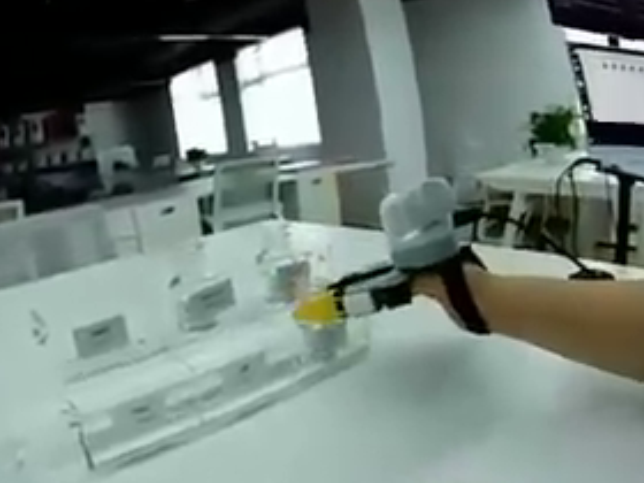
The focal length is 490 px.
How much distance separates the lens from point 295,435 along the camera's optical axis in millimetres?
404

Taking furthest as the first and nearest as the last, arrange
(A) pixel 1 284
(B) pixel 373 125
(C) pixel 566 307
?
(B) pixel 373 125 → (A) pixel 1 284 → (C) pixel 566 307

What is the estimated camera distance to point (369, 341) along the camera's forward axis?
593 millimetres

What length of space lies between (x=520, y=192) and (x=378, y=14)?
114.17 inches

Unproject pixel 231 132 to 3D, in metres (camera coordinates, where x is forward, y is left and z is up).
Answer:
(5.854, 1.079, 1.356)

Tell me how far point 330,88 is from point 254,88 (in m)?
1.451

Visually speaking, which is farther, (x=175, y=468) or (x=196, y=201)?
(x=196, y=201)

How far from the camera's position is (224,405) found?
434 millimetres

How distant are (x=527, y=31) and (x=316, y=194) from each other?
3.216 m

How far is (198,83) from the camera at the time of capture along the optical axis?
5651 millimetres

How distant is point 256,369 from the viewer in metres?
0.459

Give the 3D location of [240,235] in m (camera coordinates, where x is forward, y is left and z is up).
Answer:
(1.349, 0.228, 0.016)

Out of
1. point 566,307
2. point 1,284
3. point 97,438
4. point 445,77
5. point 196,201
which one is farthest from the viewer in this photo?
point 445,77

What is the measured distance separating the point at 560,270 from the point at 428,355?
416 mm

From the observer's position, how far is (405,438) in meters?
0.394

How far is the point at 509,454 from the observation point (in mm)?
356

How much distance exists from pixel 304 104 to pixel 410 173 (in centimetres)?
150.1

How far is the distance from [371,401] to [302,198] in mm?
2926

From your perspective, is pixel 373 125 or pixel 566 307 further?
pixel 373 125

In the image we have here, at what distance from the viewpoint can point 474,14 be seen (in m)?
4.929

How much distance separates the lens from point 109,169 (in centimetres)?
507.9

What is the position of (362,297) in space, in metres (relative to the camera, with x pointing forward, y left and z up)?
(0.477, -0.040, -0.054)

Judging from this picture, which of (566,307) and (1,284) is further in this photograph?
(1,284)
